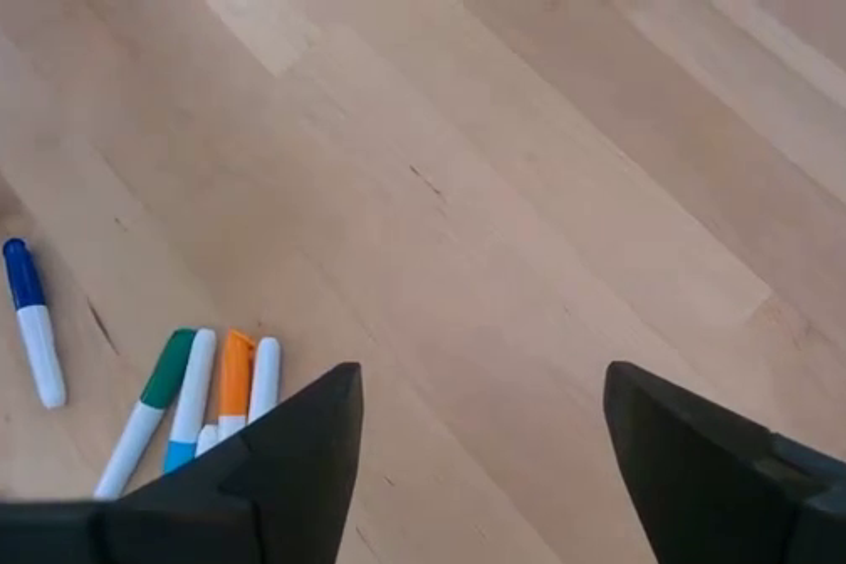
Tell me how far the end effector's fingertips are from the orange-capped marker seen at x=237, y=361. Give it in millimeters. 165 mm
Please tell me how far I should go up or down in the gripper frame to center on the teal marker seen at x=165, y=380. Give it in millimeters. down 63 mm
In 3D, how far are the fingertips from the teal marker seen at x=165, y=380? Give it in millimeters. 189 mm
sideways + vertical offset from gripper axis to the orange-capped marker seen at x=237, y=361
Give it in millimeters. left 98 mm; down 54 mm
